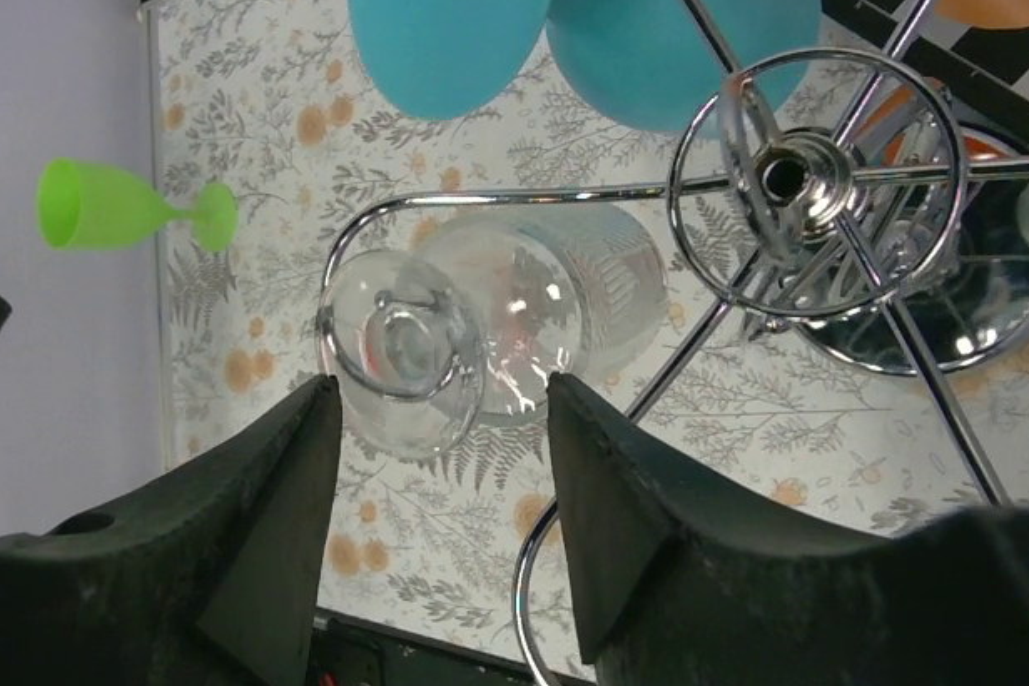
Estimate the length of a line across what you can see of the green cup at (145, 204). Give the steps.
Physical span ≈ 18.5 cm
Edges: (37, 203), (236, 205)
Span in pixels = √((236 - 37)² + (205 - 203)²) = 199 px
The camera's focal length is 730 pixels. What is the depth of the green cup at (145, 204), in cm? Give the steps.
Depth = focal length × physical span / span in pixels = 730 × 18.5 / 199 = 67.9 cm
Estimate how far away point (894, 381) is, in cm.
41.2
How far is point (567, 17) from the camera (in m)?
0.23
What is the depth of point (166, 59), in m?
0.82
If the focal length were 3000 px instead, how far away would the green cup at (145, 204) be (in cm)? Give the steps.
Depth = focal length × physical span / span in pixels = 3000 × 18.5 / 199 = 278.9 cm
